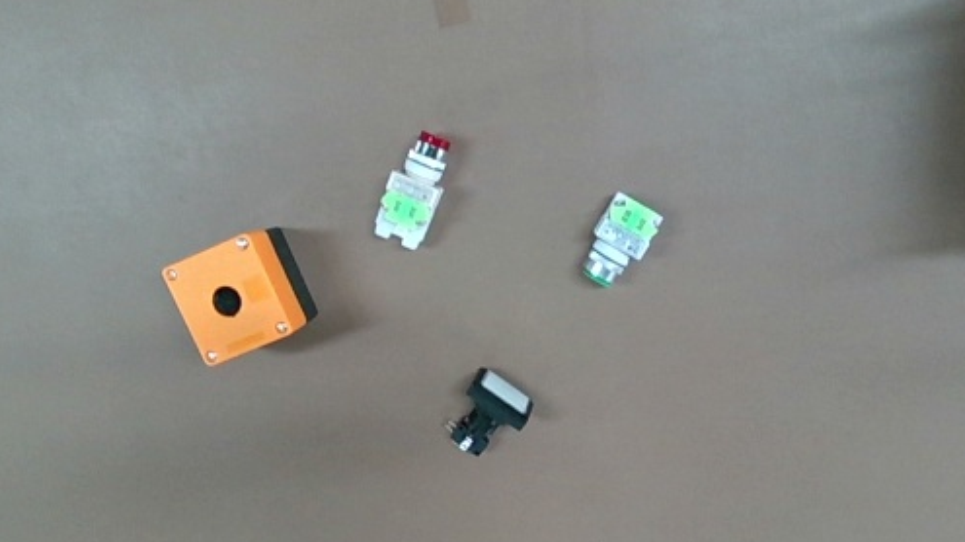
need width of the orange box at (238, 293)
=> It's about 87 mm across.
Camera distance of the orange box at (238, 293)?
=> About 538 mm from the camera.
